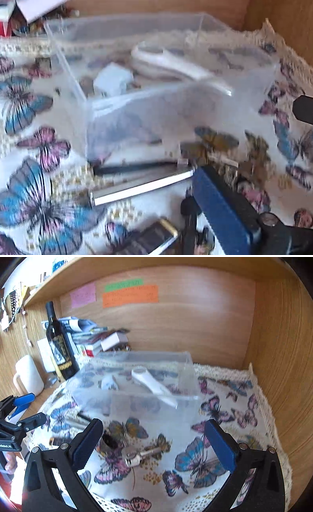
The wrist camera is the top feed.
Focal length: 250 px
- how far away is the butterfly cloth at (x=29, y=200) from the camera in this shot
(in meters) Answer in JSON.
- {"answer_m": 0.173}
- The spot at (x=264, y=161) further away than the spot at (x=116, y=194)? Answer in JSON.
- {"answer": true}
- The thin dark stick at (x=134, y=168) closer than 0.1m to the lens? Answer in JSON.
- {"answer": false}
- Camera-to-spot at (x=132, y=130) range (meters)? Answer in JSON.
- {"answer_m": 0.216}
